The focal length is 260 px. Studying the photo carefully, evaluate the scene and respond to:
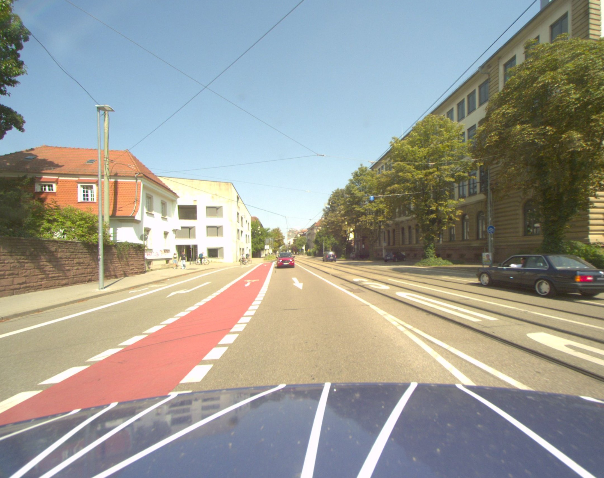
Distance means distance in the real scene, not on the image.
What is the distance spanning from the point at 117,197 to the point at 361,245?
5277cm

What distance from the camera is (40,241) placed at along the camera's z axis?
12.7m

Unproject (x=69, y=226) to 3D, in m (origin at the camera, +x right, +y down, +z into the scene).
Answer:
(-12.21, -0.59, 15.10)

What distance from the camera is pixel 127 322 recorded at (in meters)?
7.28

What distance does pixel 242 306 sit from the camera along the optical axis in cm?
849

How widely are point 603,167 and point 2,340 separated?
23.3 metres

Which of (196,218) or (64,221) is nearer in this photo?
(64,221)

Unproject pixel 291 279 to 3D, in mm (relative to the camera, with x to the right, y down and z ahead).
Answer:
(-543, 2543, 15989)

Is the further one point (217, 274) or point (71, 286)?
point (217, 274)

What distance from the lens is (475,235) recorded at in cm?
2539

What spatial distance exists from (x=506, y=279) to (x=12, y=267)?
19215 millimetres

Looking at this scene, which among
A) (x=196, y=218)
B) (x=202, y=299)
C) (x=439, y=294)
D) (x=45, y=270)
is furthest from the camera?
(x=196, y=218)

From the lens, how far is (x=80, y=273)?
1510cm

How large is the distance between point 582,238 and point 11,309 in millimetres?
29267

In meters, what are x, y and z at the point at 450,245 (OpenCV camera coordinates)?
(18.07, 0.80, 29.00)

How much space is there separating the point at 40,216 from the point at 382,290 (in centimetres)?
1828

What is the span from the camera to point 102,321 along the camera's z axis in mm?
7628

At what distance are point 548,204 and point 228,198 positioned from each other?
1645 inches

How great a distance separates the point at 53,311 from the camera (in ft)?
31.0

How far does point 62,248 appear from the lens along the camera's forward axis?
14.0 metres

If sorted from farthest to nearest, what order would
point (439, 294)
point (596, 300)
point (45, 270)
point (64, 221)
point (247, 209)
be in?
point (247, 209) > point (64, 221) > point (45, 270) > point (439, 294) > point (596, 300)

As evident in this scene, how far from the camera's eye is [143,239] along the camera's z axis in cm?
2234

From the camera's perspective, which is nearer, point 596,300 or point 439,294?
point 596,300
